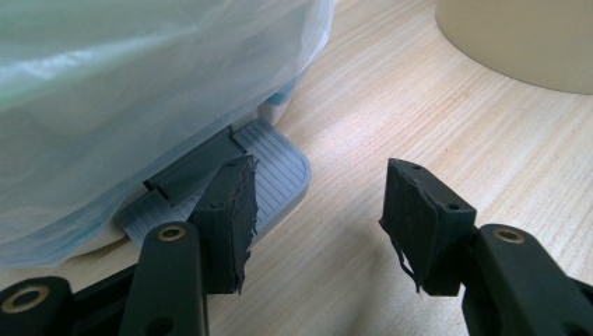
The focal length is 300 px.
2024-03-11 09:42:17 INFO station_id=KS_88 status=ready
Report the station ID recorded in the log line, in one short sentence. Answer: The station ID is KS_88.
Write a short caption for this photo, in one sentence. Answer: A black two-fingered gripper reaches over a pale wood-grain surface.
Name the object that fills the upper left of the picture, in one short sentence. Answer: It is a translucent whitish plastic bag.
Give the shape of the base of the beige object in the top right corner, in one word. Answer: Round
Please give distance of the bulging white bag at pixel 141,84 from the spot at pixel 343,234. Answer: about 8.5 centimetres
